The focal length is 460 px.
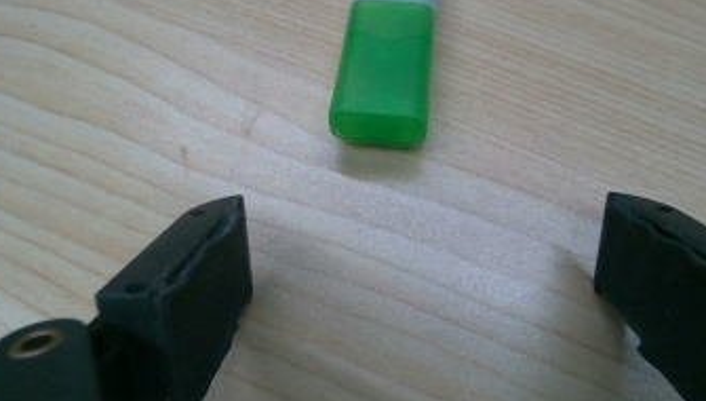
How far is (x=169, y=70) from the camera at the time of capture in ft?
0.453

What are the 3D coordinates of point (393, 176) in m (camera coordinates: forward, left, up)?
(0.117, -0.010, 0.006)

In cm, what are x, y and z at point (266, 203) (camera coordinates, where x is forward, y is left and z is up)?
(11.6, 2.1, -0.1)

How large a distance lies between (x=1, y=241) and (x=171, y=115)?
50mm

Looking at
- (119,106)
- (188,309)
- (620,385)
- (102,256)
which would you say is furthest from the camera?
(119,106)

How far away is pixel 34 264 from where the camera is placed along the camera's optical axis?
11.3cm

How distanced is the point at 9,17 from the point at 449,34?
0.142 meters

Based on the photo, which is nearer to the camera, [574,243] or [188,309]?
[188,309]

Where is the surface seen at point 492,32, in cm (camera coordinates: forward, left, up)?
(13.9, -4.4, 5.2)

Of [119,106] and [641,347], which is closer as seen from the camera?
[641,347]

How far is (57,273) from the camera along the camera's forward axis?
0.366 feet

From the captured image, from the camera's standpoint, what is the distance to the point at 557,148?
4.66 inches

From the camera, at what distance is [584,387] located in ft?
0.304

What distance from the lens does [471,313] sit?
0.101 meters

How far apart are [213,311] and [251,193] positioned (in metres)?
0.048

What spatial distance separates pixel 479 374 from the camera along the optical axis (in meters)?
0.095

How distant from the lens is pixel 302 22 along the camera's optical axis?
0.474 feet

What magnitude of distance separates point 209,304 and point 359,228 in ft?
0.152

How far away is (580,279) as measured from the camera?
0.103m

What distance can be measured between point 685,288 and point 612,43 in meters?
0.098

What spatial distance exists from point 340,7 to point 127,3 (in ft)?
0.231

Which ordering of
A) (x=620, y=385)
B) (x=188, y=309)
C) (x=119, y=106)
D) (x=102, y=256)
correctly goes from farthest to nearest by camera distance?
(x=119, y=106), (x=102, y=256), (x=620, y=385), (x=188, y=309)

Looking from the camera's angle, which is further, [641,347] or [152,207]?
[152,207]
